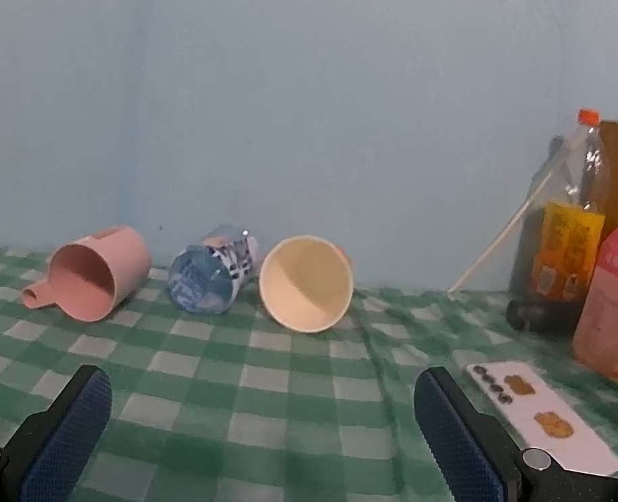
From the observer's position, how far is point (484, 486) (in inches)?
2.71

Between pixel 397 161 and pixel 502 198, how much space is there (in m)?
0.154

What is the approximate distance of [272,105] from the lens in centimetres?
45.3

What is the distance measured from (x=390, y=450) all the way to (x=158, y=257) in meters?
0.369

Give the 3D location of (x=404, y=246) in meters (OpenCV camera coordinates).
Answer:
(0.119, -0.006, 0.511)

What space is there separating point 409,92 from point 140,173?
1.091 feet

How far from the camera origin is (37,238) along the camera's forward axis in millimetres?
472

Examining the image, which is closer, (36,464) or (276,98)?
(36,464)

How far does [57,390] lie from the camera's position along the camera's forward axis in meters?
0.233

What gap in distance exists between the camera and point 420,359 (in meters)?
0.347

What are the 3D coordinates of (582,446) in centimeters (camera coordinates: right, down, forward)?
(20.2, 13.7, 22.9)

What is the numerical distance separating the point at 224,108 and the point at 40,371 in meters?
0.337

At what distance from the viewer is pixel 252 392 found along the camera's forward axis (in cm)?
27.8

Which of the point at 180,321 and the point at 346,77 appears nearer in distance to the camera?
the point at 180,321

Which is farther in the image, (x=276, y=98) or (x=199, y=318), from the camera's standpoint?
(x=276, y=98)

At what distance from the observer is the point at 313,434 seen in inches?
9.54

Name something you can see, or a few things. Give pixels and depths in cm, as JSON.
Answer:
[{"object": "cream paper cup", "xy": [307, 283], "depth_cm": 42.6}, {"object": "handle", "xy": [38, 294], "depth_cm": 32.8}, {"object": "blue patterned cup", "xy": [214, 276], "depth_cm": 36.8}, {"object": "white phone", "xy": [538, 417], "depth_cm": 26.6}, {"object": "orange drink bottle", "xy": [568, 221], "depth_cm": 43.5}]

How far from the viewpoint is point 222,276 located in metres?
0.367
